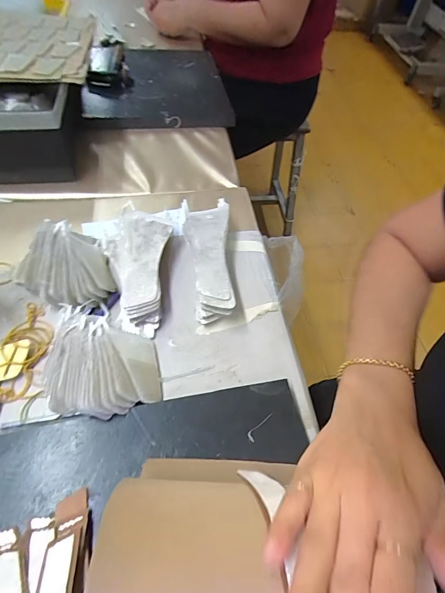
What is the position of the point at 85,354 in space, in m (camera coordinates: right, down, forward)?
(-0.139, 0.059, 0.352)

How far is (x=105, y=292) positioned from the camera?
0.420 metres

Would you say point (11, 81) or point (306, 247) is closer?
point (11, 81)

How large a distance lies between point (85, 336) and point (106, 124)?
468 mm

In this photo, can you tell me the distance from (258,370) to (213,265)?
0.140 m

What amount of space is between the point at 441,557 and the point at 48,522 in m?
0.283

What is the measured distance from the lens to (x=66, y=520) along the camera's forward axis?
0.286 metres

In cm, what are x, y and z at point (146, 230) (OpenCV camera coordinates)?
(-10.3, -8.9, 46.4)

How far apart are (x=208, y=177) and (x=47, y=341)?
37.2 centimetres

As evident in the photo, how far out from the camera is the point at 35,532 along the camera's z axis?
0.280m

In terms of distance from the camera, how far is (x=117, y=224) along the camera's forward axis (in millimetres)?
491

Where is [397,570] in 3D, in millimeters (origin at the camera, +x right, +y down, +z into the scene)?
(84, 132, 166)

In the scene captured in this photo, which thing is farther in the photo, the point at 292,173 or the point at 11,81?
the point at 292,173

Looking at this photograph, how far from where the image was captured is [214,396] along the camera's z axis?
35.8 cm

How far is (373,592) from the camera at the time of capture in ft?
0.538

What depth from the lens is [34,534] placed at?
0.914ft

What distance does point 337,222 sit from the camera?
65.85 inches

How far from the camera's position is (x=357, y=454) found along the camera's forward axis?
0.208 meters

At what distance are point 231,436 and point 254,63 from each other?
93.6 cm

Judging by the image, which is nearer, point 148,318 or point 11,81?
point 148,318

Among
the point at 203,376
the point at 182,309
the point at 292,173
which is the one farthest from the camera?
the point at 292,173

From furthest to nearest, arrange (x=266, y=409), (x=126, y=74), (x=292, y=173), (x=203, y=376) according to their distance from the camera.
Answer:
1. (x=292, y=173)
2. (x=126, y=74)
3. (x=203, y=376)
4. (x=266, y=409)

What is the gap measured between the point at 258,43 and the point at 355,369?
34.66 inches
